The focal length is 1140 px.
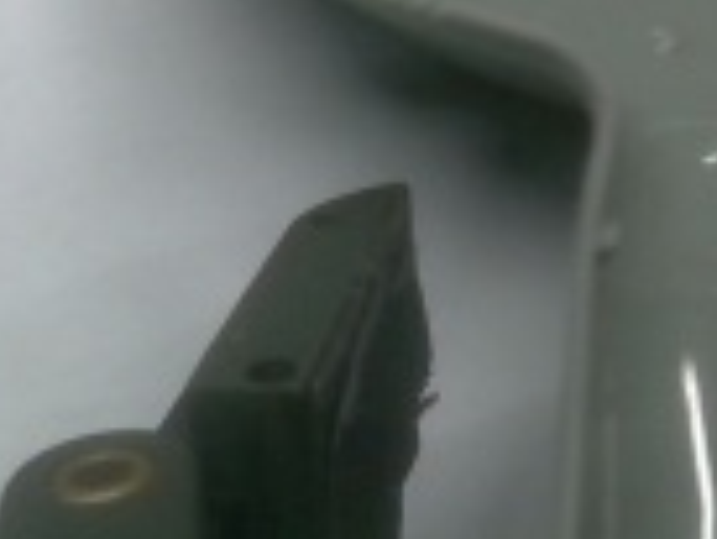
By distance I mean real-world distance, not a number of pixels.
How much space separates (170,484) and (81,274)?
8.4cm

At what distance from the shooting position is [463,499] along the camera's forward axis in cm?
12.9

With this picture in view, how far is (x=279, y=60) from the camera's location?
0.538ft

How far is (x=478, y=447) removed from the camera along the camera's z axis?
0.435 ft

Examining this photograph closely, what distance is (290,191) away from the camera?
15.3 centimetres

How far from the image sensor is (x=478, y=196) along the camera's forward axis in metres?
0.145

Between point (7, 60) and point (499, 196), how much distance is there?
0.073m

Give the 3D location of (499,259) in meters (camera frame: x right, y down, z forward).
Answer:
(0.018, -0.001, 0.138)

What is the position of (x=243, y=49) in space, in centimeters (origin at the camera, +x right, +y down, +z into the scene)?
(-1.6, -3.2, 16.6)

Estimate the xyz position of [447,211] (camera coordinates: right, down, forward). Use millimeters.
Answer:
(12, -7, 142)

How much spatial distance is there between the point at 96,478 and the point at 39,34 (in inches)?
4.44

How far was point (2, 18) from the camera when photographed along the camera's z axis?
0.565ft

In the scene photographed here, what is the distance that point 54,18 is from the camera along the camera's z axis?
0.172m

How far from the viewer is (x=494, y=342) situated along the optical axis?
139mm

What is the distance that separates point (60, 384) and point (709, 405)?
0.082 m

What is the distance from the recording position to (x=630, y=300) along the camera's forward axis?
0.092m

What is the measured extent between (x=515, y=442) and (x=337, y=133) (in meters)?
0.049

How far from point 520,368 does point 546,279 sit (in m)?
0.011
